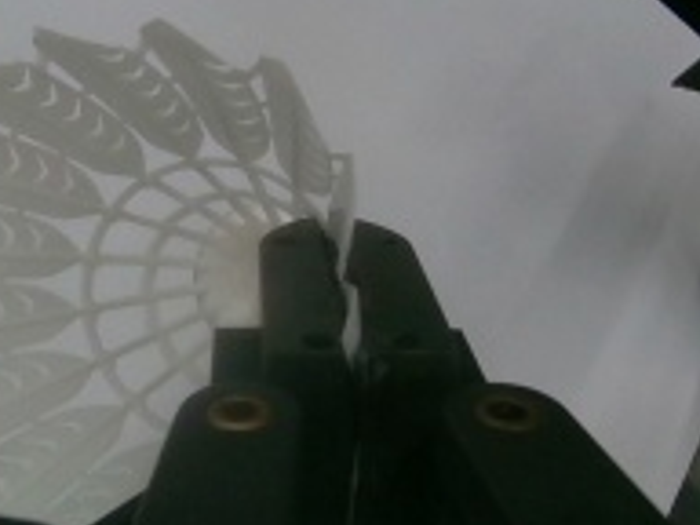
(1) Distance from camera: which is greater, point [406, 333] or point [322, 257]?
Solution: point [322, 257]
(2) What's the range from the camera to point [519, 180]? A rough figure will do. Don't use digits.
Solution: forty-one centimetres
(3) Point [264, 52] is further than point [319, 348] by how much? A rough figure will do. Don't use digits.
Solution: twenty-eight centimetres
